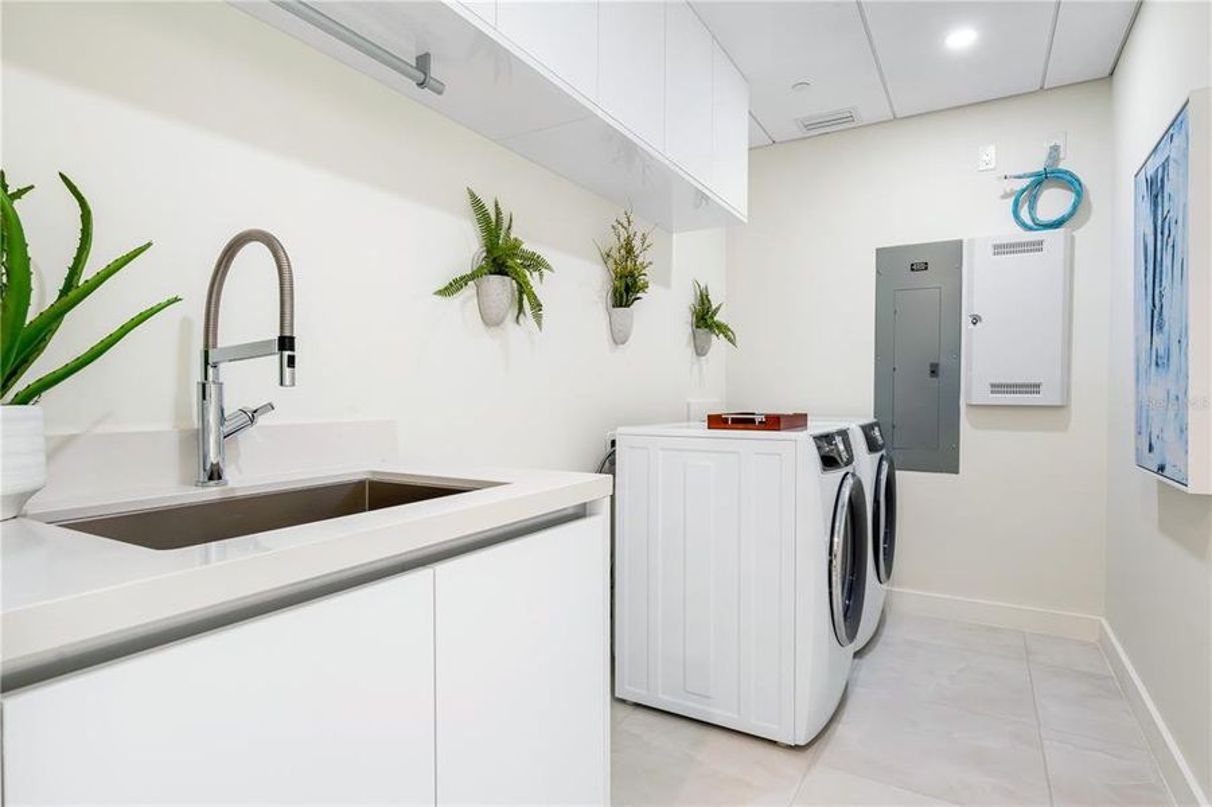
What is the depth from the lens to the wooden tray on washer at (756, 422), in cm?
219.9
